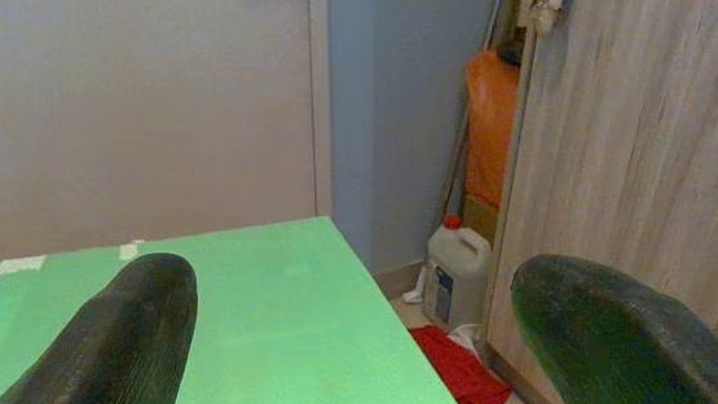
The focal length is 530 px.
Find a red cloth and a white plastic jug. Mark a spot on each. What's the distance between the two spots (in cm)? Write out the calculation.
Red cloth: pixel (476, 389), depth ≈ 100.1 cm
White plastic jug: pixel (458, 250), depth ≈ 108.5 cm
Difference in the image plane ≈ 26.2 cm
Depth difference = 108.5 − 100.1 = 8.4 cm
Distance = √(difference in the image plane² + depth difference²) = √(26.2² + 8.4²) = 27.5 cm
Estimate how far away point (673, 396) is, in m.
0.06
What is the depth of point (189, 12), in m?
0.87
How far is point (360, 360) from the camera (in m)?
0.40
